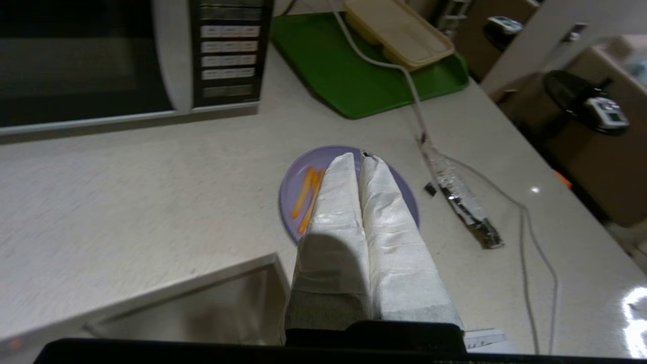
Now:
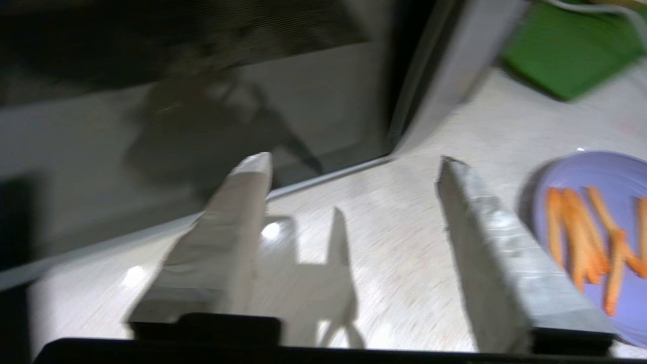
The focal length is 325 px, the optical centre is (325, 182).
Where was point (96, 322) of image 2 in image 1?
out of view
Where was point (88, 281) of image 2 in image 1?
out of view
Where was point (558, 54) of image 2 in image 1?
[353, 88]
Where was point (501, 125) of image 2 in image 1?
[295, 126]
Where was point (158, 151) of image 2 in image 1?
out of view
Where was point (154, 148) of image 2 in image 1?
out of view
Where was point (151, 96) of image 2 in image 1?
out of view
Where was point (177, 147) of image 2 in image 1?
out of view
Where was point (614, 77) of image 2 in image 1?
[389, 109]
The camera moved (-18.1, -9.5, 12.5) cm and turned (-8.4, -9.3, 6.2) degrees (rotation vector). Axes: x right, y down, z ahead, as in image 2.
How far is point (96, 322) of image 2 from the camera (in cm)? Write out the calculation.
In image 1: out of view, so can't triangulate
Depth ≈ 26.2 cm
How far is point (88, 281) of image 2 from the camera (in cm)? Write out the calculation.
In image 1: out of view, so can't triangulate
Depth ≈ 27.6 cm
